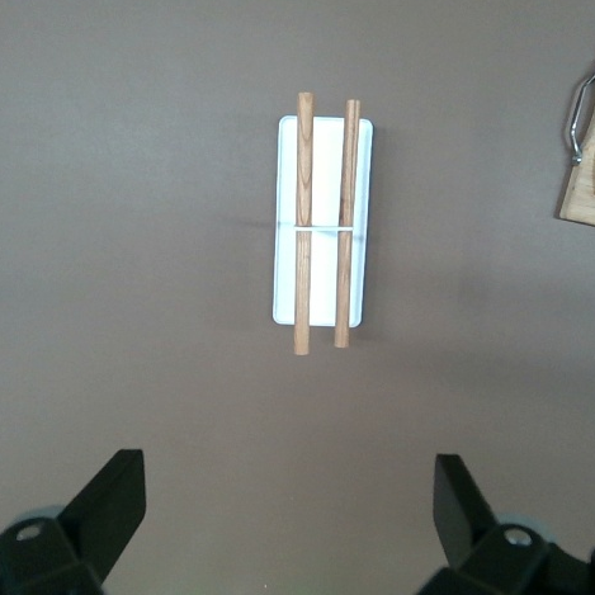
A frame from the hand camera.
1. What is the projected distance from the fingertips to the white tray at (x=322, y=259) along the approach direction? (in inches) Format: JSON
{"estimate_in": 14.9}
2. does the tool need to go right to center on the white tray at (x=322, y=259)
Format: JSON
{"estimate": true}
